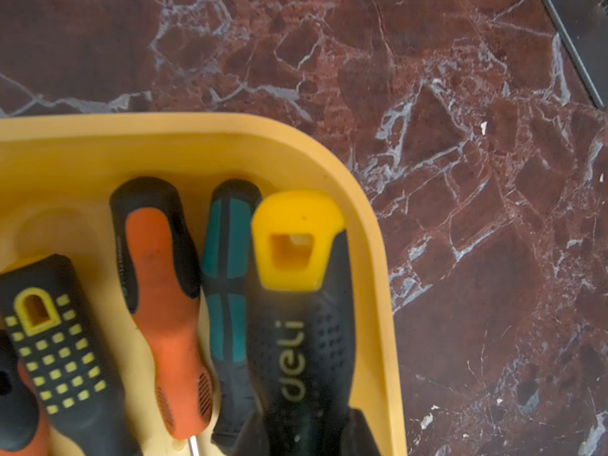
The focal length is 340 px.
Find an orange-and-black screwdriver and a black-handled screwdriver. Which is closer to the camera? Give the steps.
Orange-and-black screwdriver: at (0, 419), depth ≈ 12.0 cm
Black-handled screwdriver: at (302, 306), depth ≈ 6.6 cm
Compare the depths: 6.6 < 12.0
Closer to the camera: black-handled screwdriver
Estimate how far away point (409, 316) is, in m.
0.196
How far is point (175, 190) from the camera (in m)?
0.140
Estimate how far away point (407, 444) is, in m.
0.195
